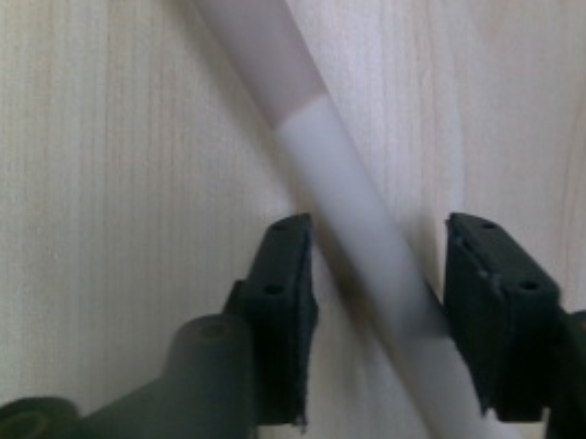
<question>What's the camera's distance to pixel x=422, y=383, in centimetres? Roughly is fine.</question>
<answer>10 cm</answer>
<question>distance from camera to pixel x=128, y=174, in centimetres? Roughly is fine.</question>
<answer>11 cm</answer>
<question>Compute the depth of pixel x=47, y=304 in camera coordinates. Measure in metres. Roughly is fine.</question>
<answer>0.11 m</answer>
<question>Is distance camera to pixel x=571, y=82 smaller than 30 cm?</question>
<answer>Yes</answer>
